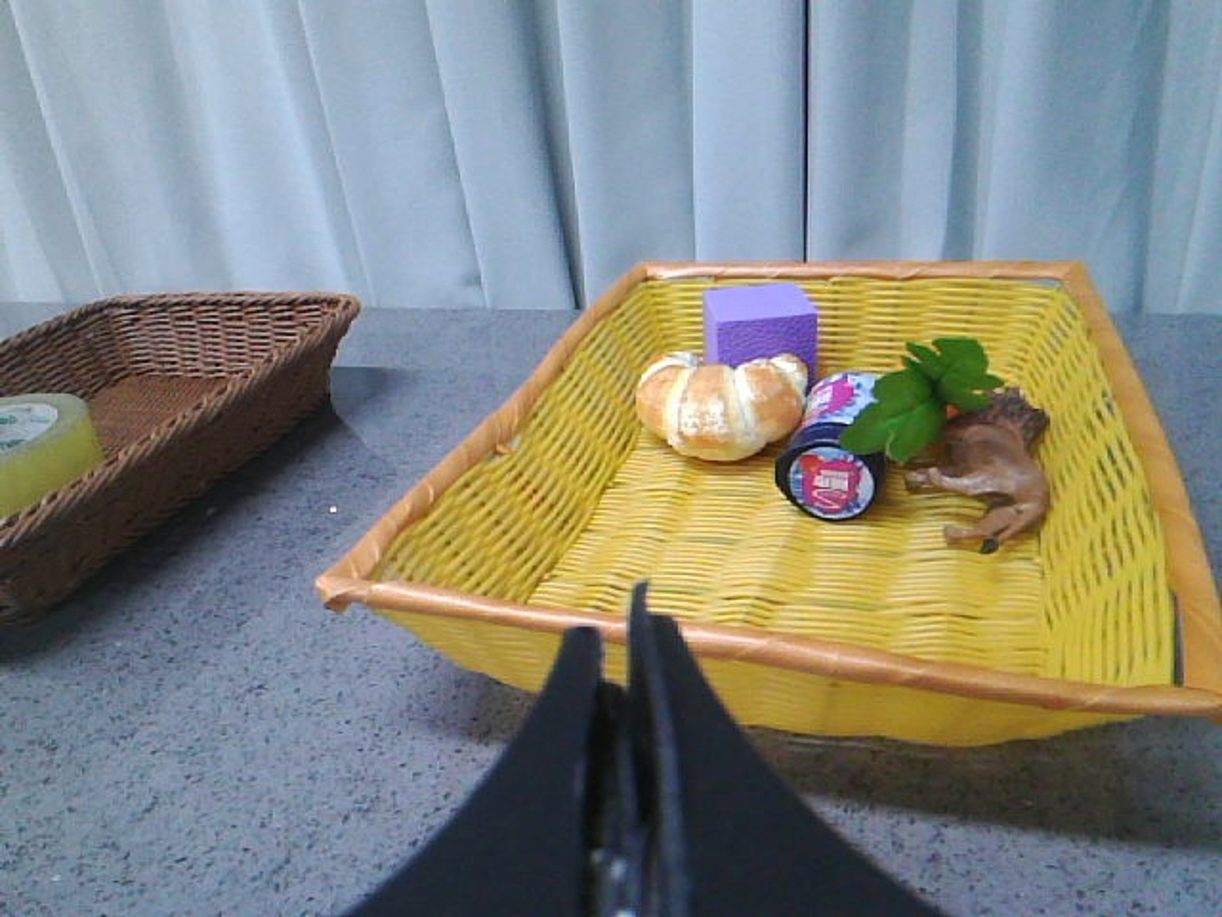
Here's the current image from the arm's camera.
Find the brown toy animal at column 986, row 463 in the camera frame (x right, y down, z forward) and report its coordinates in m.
(0.180, 0.013, 0.446)
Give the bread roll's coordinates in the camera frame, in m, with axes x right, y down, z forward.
(0.060, -0.013, 0.497)
